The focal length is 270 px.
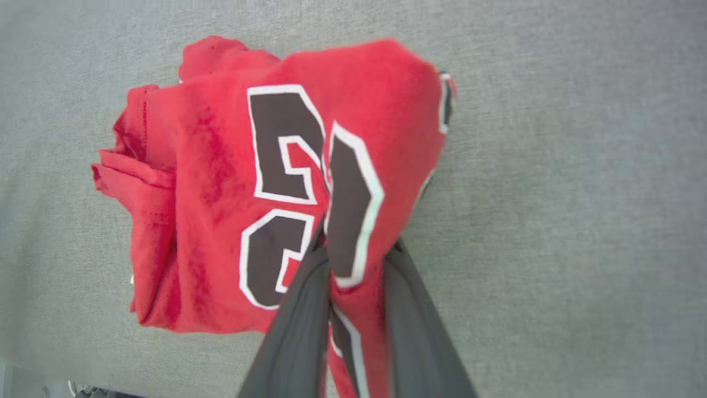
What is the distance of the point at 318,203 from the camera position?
3.79 inches

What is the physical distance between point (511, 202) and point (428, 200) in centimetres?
4.2

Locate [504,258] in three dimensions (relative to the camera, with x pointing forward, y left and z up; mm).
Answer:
(137, -78, -32)

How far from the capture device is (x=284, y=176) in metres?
0.099

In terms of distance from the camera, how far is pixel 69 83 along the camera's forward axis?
0.767 ft

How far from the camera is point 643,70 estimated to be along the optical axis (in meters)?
0.131

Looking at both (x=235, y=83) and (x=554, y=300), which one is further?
(x=554, y=300)

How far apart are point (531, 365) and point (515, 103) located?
0.135m

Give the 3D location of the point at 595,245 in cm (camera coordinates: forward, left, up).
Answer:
(12.8, -11.9, -2.4)

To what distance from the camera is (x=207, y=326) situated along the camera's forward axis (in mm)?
123

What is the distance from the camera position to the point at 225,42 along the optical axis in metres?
0.159

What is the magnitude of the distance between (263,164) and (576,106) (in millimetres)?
157

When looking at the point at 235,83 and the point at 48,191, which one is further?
the point at 48,191

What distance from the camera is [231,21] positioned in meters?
0.193

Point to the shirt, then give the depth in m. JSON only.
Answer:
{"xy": [220, 193], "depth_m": 0.110}

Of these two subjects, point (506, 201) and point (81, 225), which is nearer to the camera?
point (506, 201)

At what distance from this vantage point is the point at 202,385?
181 mm
